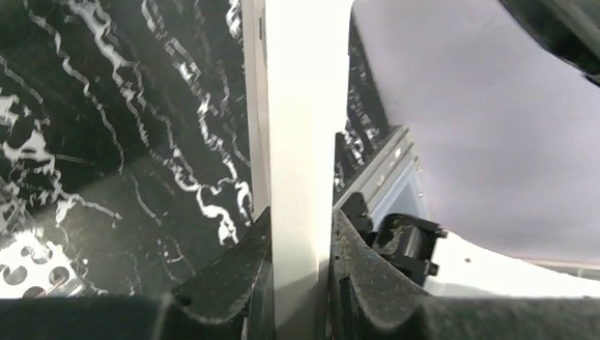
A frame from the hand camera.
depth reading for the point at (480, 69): 25.6 inches
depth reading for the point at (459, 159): 29.7 inches
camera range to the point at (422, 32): 26.1 inches
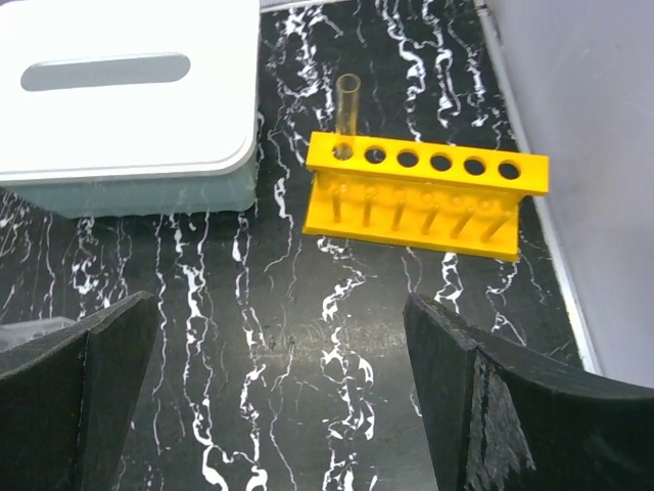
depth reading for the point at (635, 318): 16.2 inches
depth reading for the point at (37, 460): 3.1 inches
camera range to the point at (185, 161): 14.9 inches
